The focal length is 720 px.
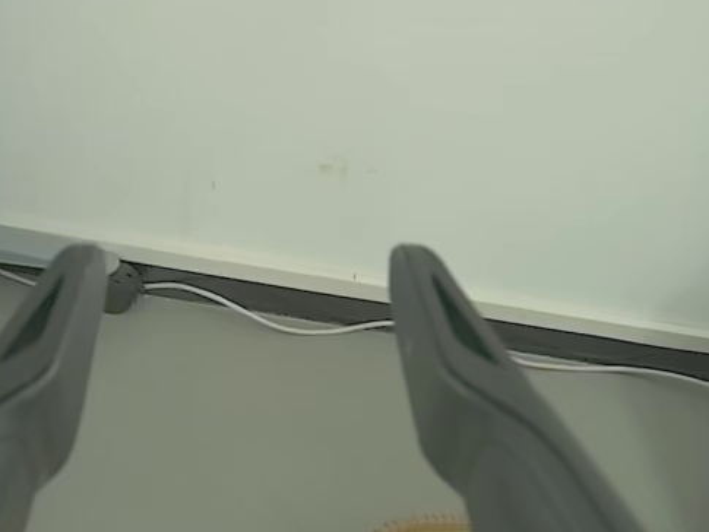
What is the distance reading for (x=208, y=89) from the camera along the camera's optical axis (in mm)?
634

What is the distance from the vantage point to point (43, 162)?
0.66 meters

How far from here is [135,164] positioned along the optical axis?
67.4cm

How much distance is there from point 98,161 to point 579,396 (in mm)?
550

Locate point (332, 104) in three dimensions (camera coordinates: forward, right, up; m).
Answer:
(0.656, -0.021, 0.149)

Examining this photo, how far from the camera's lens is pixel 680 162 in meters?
0.72

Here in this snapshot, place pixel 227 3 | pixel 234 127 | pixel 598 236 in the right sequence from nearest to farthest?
pixel 227 3, pixel 234 127, pixel 598 236

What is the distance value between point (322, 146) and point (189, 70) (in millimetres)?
145

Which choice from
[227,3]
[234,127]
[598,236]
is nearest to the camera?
[227,3]

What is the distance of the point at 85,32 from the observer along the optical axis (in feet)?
1.93

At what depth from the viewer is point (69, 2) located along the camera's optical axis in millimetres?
569

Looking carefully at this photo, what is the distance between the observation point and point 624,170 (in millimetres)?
721

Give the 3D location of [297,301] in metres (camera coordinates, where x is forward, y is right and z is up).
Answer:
(0.781, -0.063, -0.038)

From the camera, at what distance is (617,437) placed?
0.77m

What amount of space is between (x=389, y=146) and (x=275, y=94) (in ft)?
0.40

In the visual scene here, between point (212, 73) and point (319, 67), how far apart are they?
96 mm

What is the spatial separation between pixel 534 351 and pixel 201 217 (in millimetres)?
392

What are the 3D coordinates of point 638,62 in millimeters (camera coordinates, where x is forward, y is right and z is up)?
(655, 240, 177)

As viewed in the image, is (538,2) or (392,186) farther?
(392,186)

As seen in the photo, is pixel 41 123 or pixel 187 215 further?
pixel 187 215

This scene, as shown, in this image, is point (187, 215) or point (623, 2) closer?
point (623, 2)

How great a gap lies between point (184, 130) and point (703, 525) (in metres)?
0.59

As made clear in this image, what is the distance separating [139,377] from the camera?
666mm
